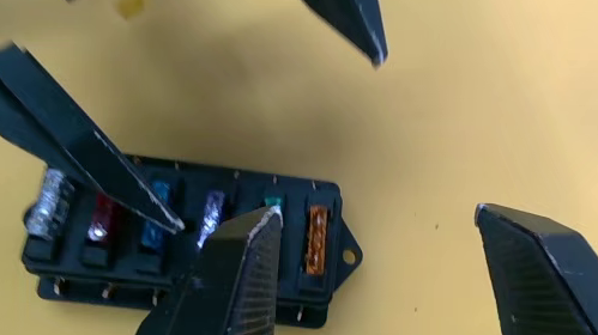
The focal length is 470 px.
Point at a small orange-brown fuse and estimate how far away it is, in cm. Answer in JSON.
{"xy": [318, 212], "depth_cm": 16.1}
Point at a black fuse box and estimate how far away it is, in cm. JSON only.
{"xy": [120, 273], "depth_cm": 14.7}
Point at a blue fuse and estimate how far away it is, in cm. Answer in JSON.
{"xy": [152, 237], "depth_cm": 14.7}
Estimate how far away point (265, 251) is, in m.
0.084
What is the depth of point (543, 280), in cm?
7.1
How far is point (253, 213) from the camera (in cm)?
9.2
